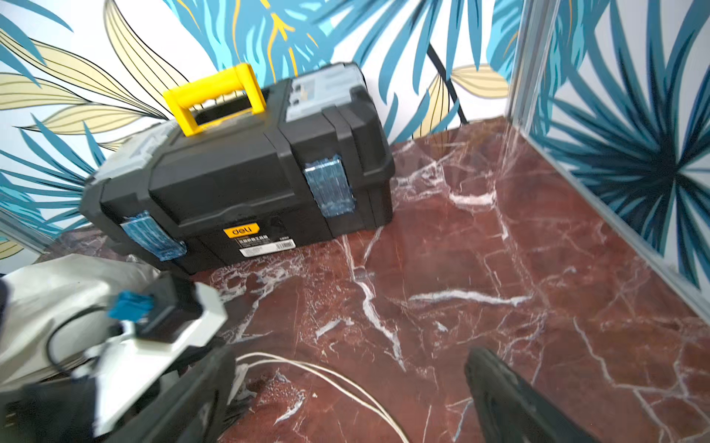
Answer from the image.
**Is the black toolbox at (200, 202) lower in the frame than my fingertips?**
no

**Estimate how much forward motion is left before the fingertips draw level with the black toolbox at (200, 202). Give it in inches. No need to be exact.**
9

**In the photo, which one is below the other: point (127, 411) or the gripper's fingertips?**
point (127, 411)

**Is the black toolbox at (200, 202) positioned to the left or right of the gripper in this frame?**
left

